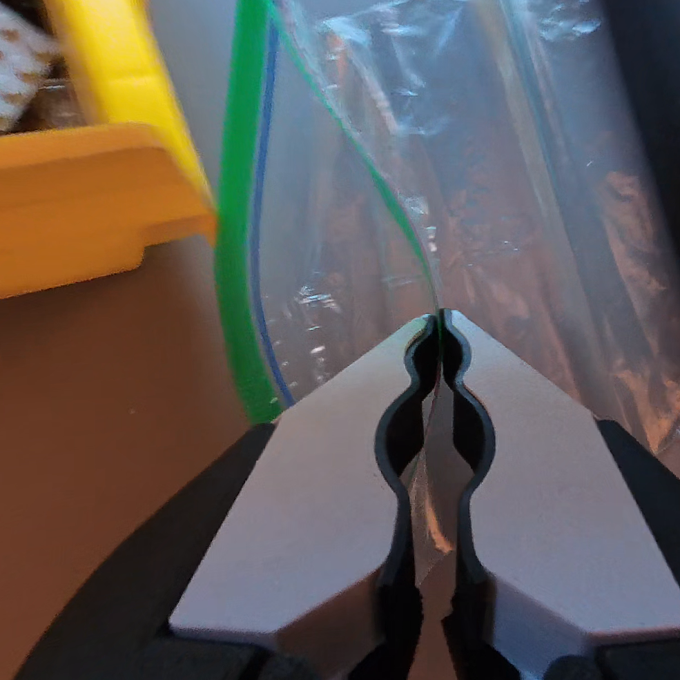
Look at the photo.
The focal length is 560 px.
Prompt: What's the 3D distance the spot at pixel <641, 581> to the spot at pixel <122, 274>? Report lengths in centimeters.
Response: Best guess: 17.2 cm.

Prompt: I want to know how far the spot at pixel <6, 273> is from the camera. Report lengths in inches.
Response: Roughly 5.7 in from the viewpoint.

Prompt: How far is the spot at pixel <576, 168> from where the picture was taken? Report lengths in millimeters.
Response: Approximately 172 mm.

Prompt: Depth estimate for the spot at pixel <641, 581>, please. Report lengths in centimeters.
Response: Depth: 6.2 cm.

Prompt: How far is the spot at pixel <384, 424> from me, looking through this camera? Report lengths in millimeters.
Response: The camera is 96 mm from the spot at pixel <384, 424>.

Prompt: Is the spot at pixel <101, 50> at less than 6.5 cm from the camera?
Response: No

